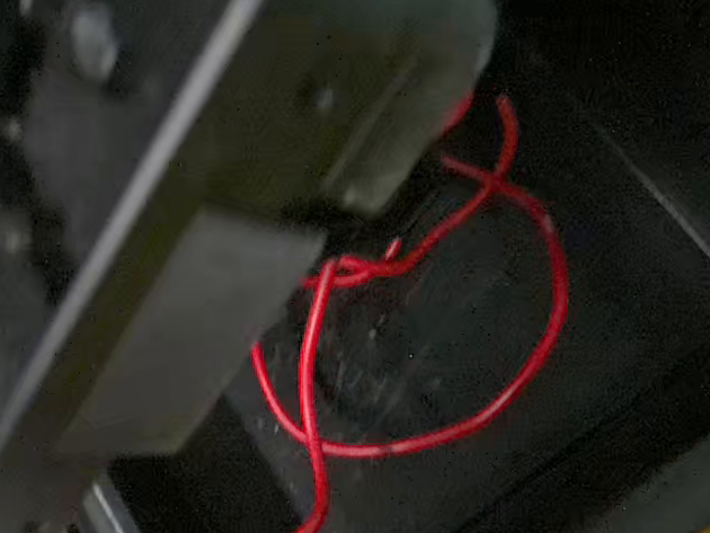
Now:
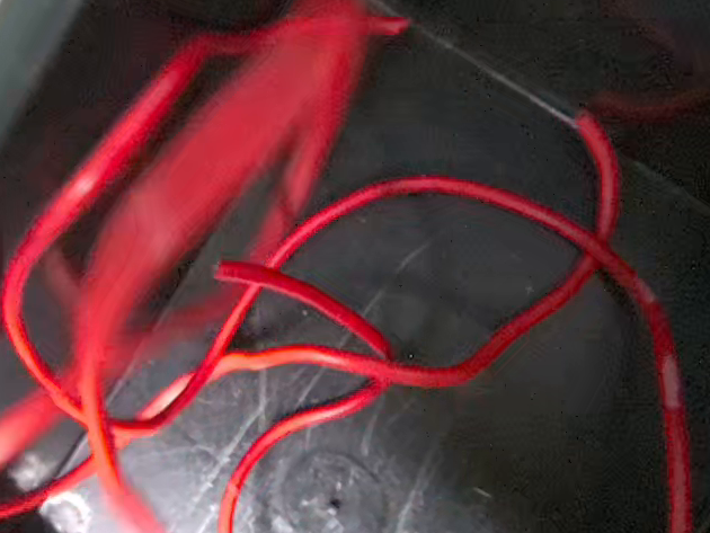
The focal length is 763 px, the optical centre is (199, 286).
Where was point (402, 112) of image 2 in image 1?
[567, 98]
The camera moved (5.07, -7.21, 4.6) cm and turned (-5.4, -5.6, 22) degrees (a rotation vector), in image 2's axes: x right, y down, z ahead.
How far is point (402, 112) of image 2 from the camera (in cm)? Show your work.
In image 1: (567, 98)
Lens distortion: small, but non-square pixels can throw off triangulation
Depth by eye ≈ 14.2 cm
